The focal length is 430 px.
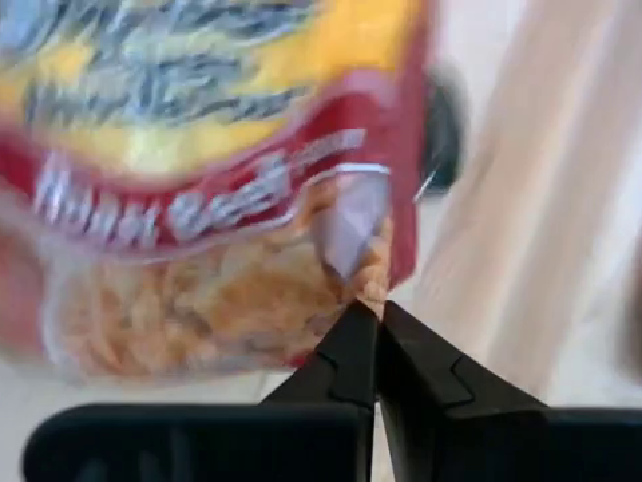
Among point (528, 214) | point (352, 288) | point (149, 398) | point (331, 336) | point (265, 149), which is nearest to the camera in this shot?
point (331, 336)

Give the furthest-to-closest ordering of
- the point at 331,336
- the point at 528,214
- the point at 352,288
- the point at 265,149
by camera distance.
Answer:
the point at 528,214 > the point at 265,149 > the point at 352,288 > the point at 331,336

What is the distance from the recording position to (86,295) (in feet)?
0.430

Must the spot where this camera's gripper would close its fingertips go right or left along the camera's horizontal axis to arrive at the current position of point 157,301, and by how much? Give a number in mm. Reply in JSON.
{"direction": "left", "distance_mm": 63}

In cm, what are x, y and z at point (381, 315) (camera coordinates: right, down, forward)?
(1.3, 1.6, 9.4)

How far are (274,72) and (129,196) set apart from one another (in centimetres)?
5.8

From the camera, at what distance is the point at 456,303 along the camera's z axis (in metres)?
0.183

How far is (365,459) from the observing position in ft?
0.120

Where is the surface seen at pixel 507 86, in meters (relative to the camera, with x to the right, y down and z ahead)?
(0.082, -0.067, 0.186)

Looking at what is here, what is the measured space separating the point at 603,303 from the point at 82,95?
23.4cm

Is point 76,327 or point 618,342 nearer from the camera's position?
point 76,327

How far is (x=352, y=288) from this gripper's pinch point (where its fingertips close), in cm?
1.0

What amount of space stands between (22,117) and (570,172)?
0.705 feet

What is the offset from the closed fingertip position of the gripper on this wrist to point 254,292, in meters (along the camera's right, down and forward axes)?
(-0.033, -0.004, 0.015)

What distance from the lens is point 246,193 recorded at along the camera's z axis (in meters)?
0.127

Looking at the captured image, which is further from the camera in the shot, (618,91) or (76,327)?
(618,91)

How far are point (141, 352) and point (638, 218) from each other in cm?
23.1

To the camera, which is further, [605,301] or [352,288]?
[605,301]

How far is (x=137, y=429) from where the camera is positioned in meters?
0.034

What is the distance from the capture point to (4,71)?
130mm

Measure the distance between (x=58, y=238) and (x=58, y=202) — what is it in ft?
0.035

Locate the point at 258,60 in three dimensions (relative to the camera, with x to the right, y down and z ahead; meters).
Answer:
(-0.020, -0.057, 0.139)

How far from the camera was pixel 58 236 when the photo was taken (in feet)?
0.424

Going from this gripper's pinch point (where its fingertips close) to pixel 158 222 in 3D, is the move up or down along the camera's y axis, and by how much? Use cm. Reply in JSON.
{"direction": "up", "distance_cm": 2.4}

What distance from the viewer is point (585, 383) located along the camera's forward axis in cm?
20.5

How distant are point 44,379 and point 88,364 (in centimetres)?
2.2

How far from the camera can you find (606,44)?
0.201 metres
